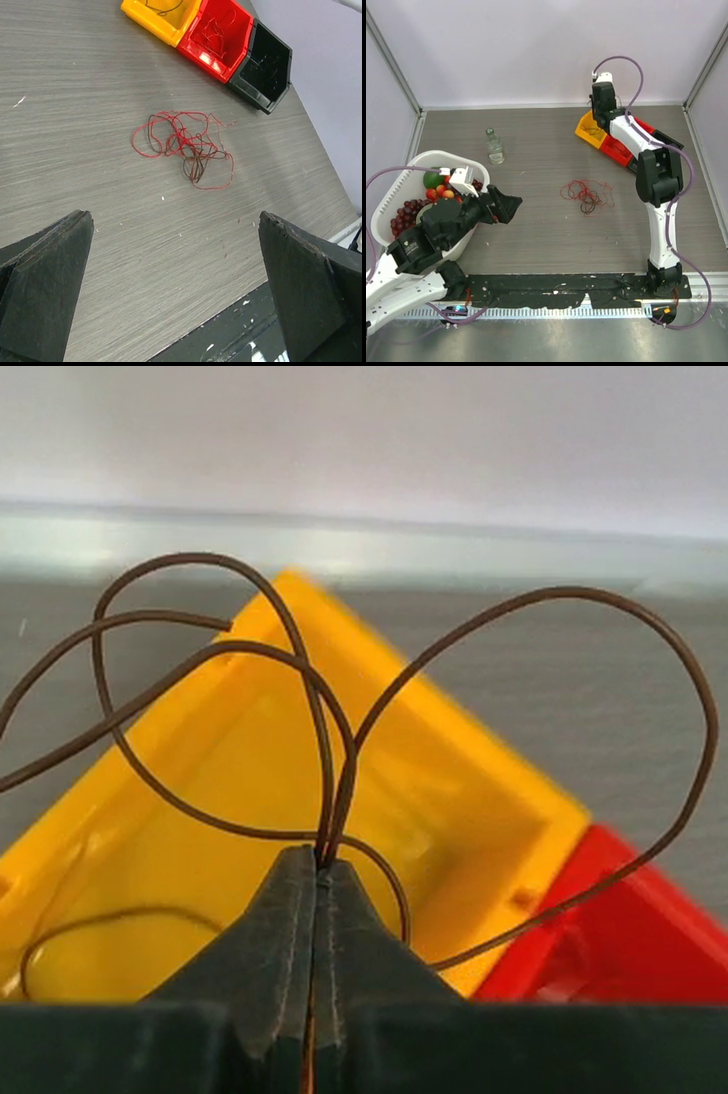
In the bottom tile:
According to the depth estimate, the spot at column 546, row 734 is 34 cm from the camera.
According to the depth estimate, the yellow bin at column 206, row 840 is 29 cm from the camera.
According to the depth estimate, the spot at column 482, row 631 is 34 cm from the camera.
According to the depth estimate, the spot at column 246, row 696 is 29 cm from the camera.
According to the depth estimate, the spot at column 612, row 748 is 35 cm from the camera.
